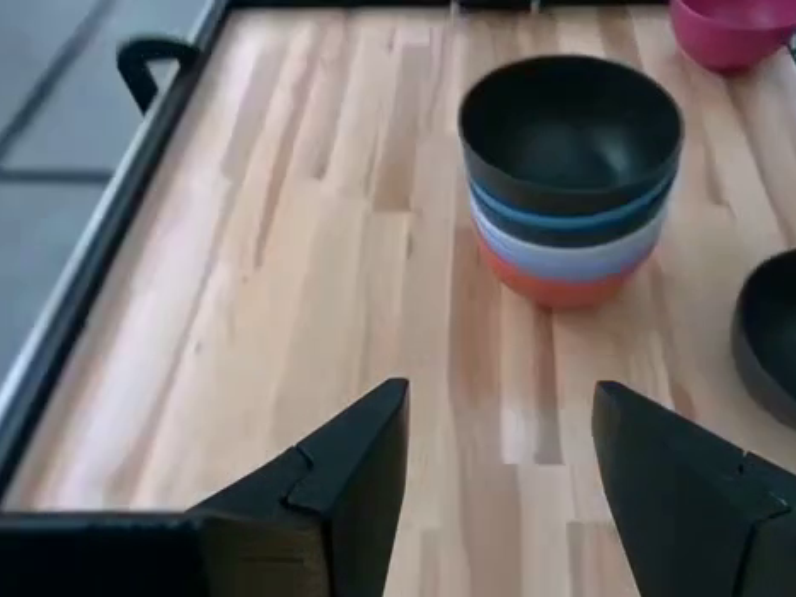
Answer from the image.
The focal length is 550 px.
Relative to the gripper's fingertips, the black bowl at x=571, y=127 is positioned 77 millimetres to the right, 44 millimetres up and 365 millimetres forward.
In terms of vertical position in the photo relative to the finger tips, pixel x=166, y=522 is further down.
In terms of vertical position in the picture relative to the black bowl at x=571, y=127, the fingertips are further down.
